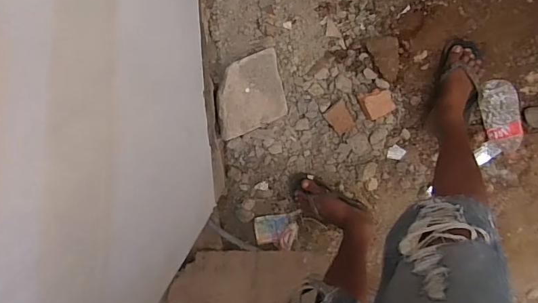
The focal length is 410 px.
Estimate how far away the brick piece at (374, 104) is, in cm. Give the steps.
Edges: (361, 108), (392, 98)
Physical span: about 9.3 cm
Span in pixels = sqrt((392 - 361)^2 + (108 - 98)^2) = 33 px
Distance = focal length * physical span / span in pixels = 410 * 9.3 / 33 = 115.5 cm
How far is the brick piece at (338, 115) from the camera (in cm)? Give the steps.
Edges: (330, 105), (349, 131)
Physical span: about 9.4 cm
Span in pixels = sqrt((349 - 330)^2 + (131 - 105)^2) = 32 px
Distance = focal length * physical span / span in pixels = 410 * 9.4 / 32 = 120.4 cm
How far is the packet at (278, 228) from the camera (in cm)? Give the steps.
Edges: (253, 230), (298, 230)
Physical span: about 13.7 cm
Span in pixels = 298 - 253 = 45 px
Distance = focal length * physical span / span in pixels = 410 * 13.7 / 45 = 124.8 cm
